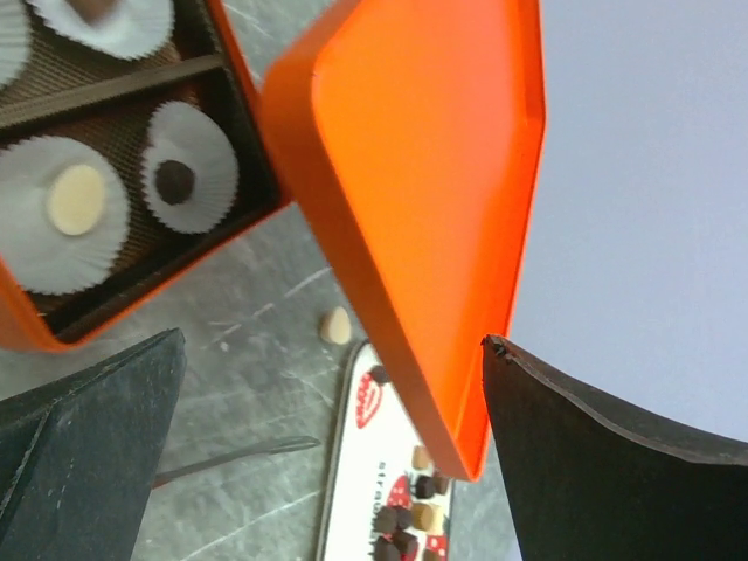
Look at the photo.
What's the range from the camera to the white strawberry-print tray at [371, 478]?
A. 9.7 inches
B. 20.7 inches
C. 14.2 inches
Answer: B
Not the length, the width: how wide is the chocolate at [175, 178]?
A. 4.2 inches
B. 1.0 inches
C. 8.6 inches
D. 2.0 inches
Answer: B
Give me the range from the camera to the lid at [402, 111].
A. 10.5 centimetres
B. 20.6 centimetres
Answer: B
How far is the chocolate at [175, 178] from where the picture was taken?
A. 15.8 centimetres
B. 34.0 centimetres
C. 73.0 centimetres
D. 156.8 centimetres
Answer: B
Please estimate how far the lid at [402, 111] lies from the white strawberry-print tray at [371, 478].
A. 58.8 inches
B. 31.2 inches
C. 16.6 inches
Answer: C
